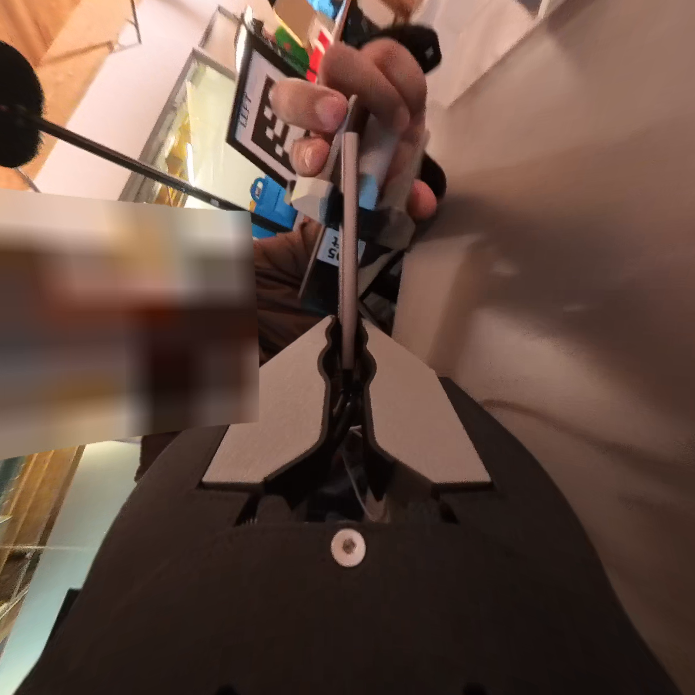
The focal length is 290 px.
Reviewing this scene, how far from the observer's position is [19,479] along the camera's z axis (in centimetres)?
334.8

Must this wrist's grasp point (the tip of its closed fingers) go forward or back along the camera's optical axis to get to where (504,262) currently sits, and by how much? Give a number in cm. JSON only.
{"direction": "forward", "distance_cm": 7.9}

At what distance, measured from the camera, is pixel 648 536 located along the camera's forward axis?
0.120 m

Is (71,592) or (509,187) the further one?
(71,592)

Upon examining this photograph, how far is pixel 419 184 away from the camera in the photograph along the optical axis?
238mm

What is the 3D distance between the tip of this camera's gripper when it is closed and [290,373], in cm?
6.3

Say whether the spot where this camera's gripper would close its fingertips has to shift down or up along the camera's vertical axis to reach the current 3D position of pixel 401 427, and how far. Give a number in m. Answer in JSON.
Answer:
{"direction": "down", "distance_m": 0.036}

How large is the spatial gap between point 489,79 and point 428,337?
302 mm

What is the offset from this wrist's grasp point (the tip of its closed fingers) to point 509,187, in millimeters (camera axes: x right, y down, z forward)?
(139, -123, 98)

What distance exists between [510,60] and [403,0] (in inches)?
210.44

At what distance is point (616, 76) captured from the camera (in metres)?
0.191

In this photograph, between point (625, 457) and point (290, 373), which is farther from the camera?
point (625, 457)

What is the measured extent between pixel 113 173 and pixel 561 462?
4.491m

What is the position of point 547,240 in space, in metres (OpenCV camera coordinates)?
(0.139, -0.075, 0.203)

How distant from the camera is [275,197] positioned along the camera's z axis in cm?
192.0

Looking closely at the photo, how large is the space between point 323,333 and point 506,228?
0.208 metres

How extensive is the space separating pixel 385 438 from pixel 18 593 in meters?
5.540

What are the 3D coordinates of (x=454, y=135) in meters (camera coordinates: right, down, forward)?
(0.132, -0.261, 0.360)

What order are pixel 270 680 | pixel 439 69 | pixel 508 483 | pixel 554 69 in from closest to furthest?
pixel 270 680 → pixel 508 483 → pixel 554 69 → pixel 439 69

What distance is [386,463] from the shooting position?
7.2 cm

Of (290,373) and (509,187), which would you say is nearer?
(290,373)

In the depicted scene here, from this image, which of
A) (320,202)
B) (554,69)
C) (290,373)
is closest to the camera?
(290,373)

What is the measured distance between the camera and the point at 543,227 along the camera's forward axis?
0.686ft

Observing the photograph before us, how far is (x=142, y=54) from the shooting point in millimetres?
3497

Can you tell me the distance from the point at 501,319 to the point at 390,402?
172 millimetres

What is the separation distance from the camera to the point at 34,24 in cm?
277.7

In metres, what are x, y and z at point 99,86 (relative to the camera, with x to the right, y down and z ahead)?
(-2.756, -2.896, 3.234)
